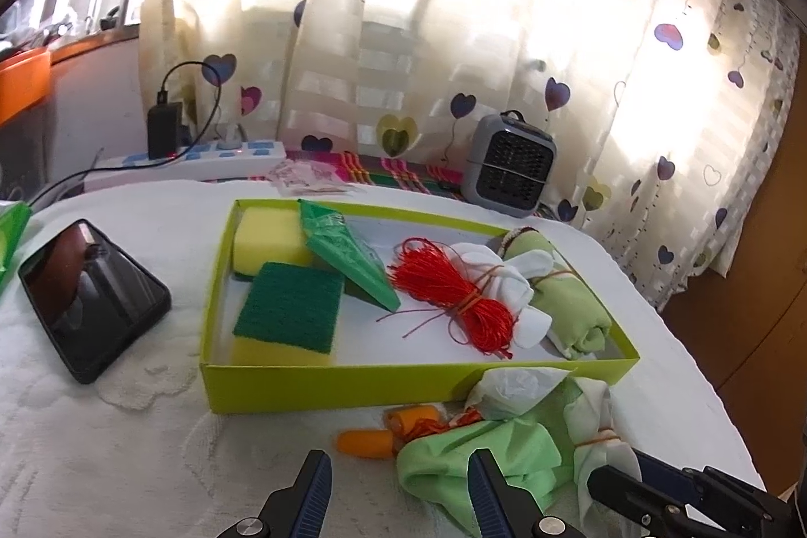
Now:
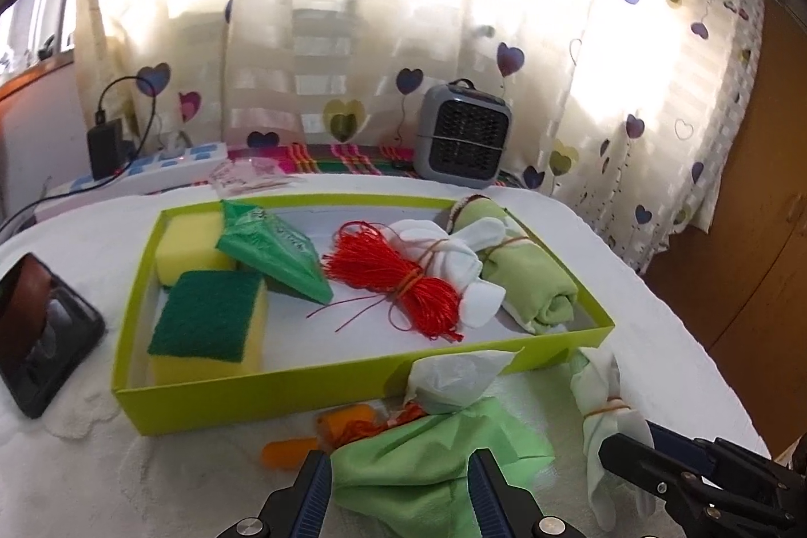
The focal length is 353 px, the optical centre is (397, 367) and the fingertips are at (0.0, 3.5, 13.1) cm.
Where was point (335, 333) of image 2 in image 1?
[402, 338]
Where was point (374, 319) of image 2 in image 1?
[435, 330]
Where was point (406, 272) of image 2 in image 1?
[468, 291]
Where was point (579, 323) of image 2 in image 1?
[609, 353]
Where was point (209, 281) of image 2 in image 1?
[293, 275]
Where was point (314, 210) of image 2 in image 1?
[382, 222]
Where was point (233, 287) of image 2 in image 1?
[318, 284]
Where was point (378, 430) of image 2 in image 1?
[444, 428]
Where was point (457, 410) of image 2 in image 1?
[510, 418]
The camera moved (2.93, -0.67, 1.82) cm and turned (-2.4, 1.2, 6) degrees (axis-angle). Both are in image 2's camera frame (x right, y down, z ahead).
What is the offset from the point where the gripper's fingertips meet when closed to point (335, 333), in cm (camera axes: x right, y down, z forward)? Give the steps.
Same point in image 1: (402, 338)
Lens distortion: small
Corrected for the turn = (402, 338) rotated by (2.4, -1.2, -6) degrees = (391, 323)
Disparity in x = 391 − 335 = 56 px
Pixels from centre = 391 − 397 = -6 px
Depth = (focal length × move right − pixels from centre × move ahead) ÷ disparity = (353 × 2.93 − (-6) × 1.82) ÷ 56 = (1034.29 − (-10.92)) ÷ 56 = 1045.21 ÷ 56 = 18.7 cm
Right of the camera = (x − centre x) × depth ÷ focal length = (335 − 397) × 18.7 ÷ 353 = -3.3 cm
Down from the camera = (y − centre y) × depth ÷ focal length = (333 − 367) × 18.7 ÷ 353 = -1.8 cm
From the fingertips = (right, down, depth) − fingertips = (-3.3, -1.8, 18.7) − (0.0, 3.5, 13.1) = (-3.3, -5.3, 5.6) cm
Between the fingers? no
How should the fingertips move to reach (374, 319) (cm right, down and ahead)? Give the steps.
Same point in image 1: (435, 330)
Lens distortion: small
Corrected for the turn = (435, 330) rotated by (2.4, -1.2, -6) degrees = (423, 312)
Disparity in x = 423 − 374 = 49 px
Pixels from centre = 423 − 397 = 26 px
Depth = (focal length × move right − pixels from centre × move ahead) ÷ disparity = (353 × 2.93 − 26 × 1.82) ÷ 49 = (1034.29 − 47.32) ÷ 49 = 986.97 ÷ 49 = 20.1 cm
Right of the camera = (x − centre x) × depth ÷ focal length = (374 − 397) × 20.1 ÷ 353 = -1.3 cm
Down from the camera = (y − centre y) × depth ÷ focal length = (319 − 367) × 20.1 ÷ 353 = -2.7 cm
From the fingertips = (right, down, depth) − fingertips = (-1.3, -2.7, 20.1) − (0.0, 3.5, 13.1) = (-1.3, -6.2, 7.0) cm
Between the fingers? no
